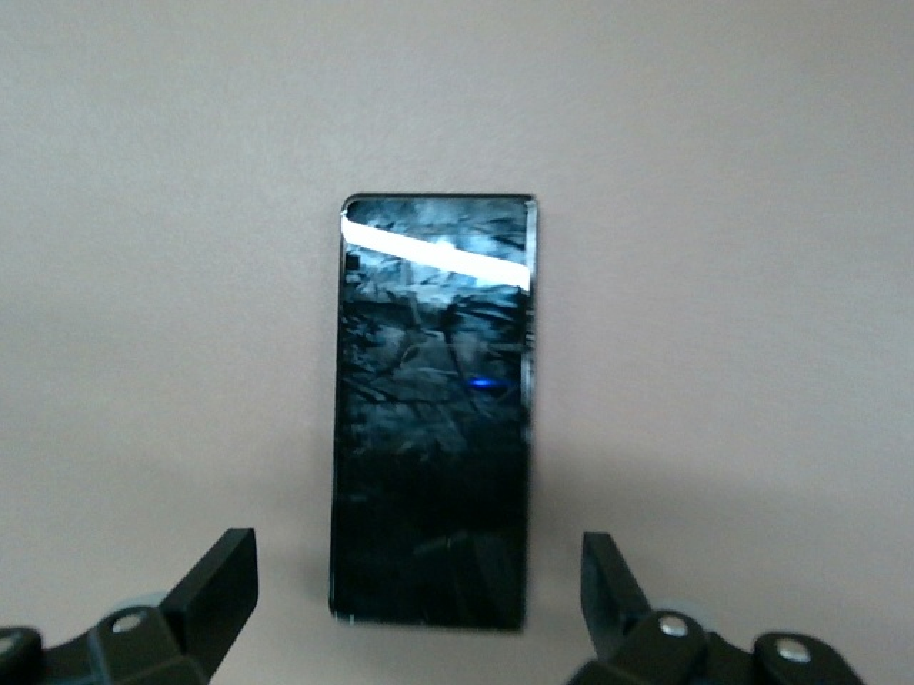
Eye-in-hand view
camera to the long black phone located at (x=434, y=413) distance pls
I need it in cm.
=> Roughly 20.0 cm.
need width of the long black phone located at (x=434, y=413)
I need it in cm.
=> Roughly 7.2 cm.
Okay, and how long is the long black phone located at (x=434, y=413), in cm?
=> Roughly 15.6 cm.
